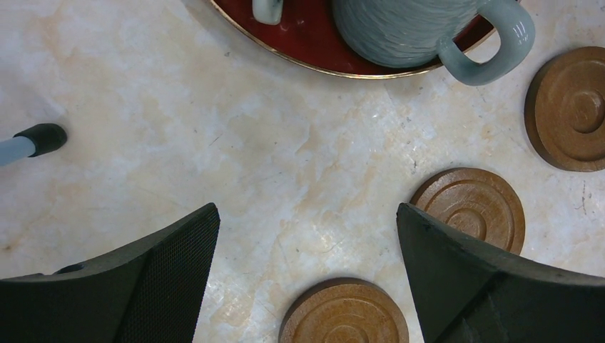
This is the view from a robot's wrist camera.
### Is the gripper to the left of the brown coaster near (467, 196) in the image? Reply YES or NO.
YES.

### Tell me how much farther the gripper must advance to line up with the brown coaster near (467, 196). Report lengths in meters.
Estimated 0.070 m.

